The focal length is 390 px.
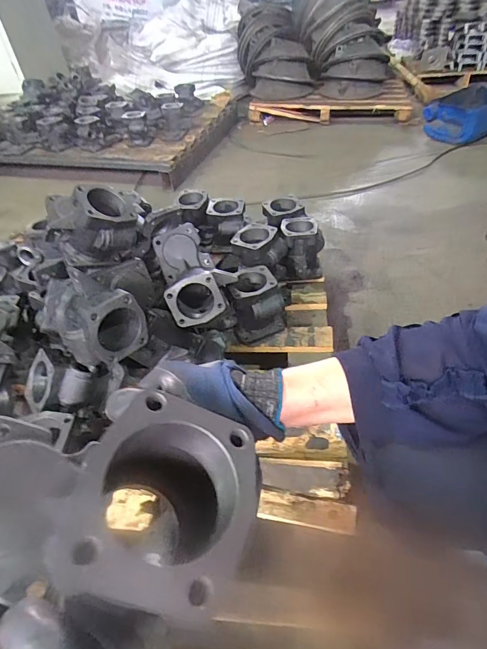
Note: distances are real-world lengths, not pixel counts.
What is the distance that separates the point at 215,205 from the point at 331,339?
1.655 feet

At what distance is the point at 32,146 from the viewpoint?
1.766 meters

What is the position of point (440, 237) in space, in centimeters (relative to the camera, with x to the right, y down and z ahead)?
(69.7, -31.0, 132.1)

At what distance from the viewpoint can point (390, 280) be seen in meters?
1.170

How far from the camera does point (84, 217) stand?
2.232 feet

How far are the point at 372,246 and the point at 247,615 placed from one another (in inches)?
43.65

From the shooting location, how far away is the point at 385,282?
1164 mm

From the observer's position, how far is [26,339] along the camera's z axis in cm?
89.7

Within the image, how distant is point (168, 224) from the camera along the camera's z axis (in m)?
0.799

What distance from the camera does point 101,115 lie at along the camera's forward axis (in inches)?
73.27

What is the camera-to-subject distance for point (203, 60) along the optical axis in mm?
2163

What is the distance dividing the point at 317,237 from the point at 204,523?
767 mm

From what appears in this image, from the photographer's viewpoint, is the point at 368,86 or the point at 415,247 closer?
the point at 415,247

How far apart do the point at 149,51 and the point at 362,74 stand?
1.285 m

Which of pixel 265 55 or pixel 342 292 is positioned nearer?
pixel 342 292

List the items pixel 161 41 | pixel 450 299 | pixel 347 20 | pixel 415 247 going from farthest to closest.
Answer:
pixel 161 41, pixel 347 20, pixel 415 247, pixel 450 299

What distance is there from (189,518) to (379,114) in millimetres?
2250

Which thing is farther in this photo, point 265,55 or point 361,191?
point 265,55

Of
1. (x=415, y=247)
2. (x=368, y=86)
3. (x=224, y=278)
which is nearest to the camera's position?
(x=224, y=278)

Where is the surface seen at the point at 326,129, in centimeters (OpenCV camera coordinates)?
(46.0, -107.7, 205.5)

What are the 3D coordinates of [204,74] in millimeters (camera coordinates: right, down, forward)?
(-233, -1491, 2225)

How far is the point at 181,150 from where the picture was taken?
1714mm

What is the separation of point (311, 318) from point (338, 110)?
1.623 meters
